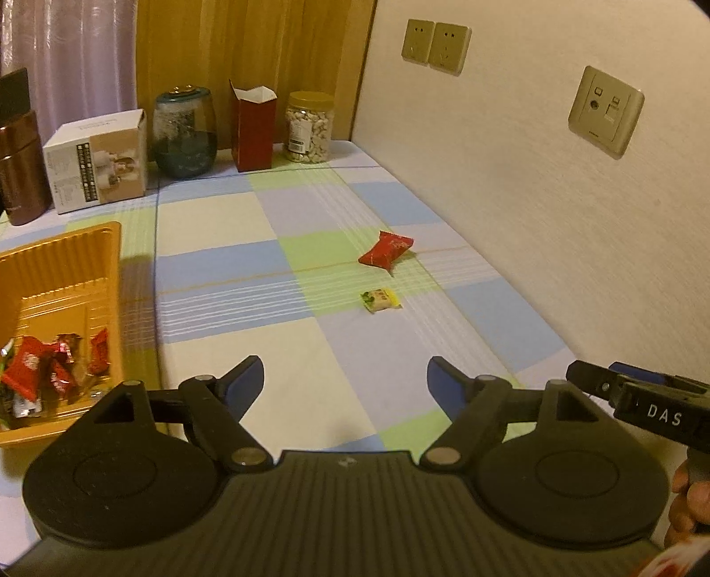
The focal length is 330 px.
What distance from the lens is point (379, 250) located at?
42.7 cm

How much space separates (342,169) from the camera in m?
0.650

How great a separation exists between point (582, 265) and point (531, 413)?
361 millimetres

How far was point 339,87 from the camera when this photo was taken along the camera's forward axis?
0.676 m

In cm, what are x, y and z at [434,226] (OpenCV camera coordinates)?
(14.9, -9.1, 53.8)

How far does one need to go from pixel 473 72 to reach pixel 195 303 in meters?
0.514

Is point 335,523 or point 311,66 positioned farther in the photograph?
point 311,66

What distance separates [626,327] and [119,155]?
76.8 centimetres

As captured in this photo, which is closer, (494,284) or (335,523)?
(335,523)

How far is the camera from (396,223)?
1.732 feet

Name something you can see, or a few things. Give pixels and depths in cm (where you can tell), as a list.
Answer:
- nut jar [309, 128]: 59.7 cm
- white box [97, 159]: 40.4 cm
- red snack packet [385, 249]: 42.5 cm
- brown canister [19, 168]
- small yellow-green candy [379, 300]: 37.6 cm
- glass jar [185, 133]

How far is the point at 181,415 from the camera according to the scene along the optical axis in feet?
0.275

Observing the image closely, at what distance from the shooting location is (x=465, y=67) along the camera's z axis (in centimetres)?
42.7

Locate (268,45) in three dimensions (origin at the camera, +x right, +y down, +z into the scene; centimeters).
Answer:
(-15.7, -48.1, 54.0)

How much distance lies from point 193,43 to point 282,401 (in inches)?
25.27

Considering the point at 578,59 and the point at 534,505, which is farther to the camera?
the point at 578,59

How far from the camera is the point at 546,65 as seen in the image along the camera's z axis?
0.996 feet

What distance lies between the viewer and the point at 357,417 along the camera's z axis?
0.277 meters
